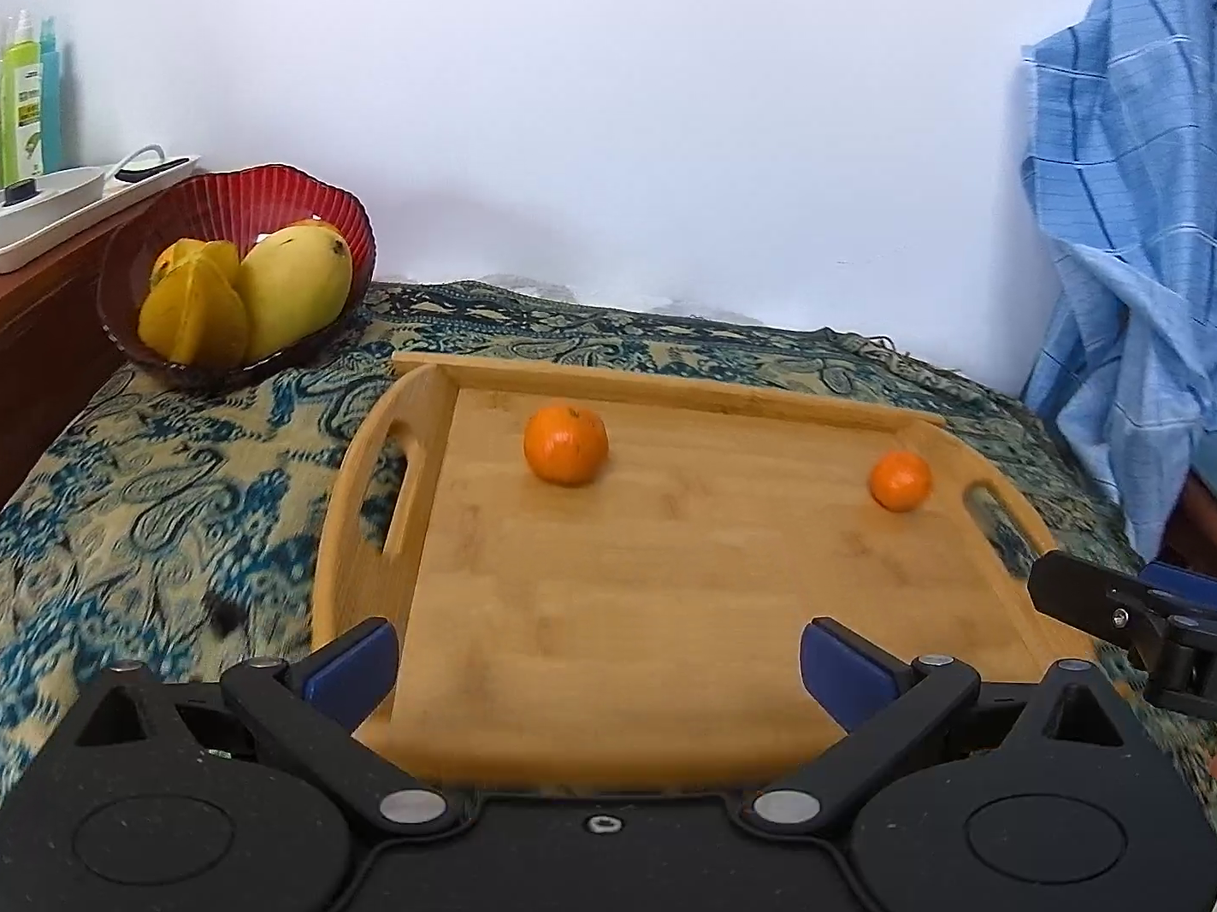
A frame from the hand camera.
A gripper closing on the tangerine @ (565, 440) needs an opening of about 4.1 cm.
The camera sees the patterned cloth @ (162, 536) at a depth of 25.2 cm.
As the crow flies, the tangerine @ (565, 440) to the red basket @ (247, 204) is 37.2 cm.
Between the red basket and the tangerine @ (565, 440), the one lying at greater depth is the red basket.
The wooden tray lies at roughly 24.8 cm from the camera.
